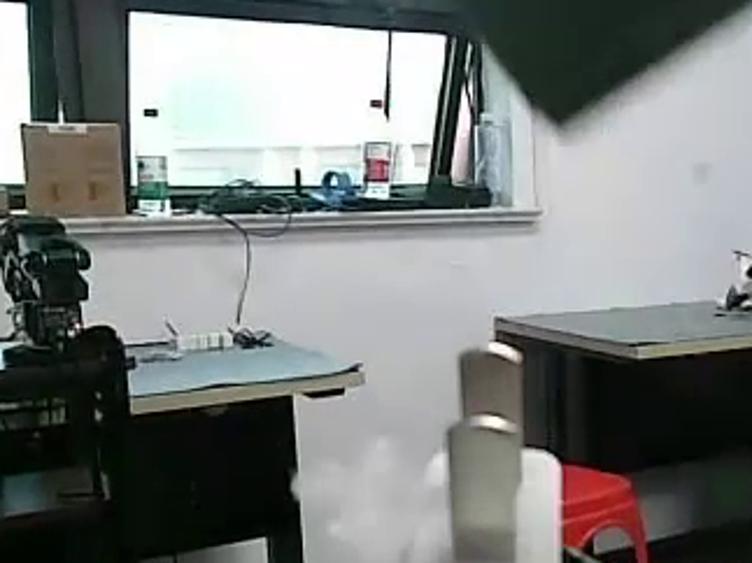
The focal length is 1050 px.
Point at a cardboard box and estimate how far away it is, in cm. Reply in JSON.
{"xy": [73, 166], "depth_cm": 152.7}
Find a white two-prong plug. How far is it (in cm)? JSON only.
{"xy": [476, 543], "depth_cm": 11.4}
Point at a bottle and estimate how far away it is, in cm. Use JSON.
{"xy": [380, 173], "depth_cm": 187.5}
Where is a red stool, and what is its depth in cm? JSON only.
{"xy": [601, 503], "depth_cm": 148.3}
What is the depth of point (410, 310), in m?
1.832
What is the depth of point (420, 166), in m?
1.908
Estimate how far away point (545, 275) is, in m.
1.922
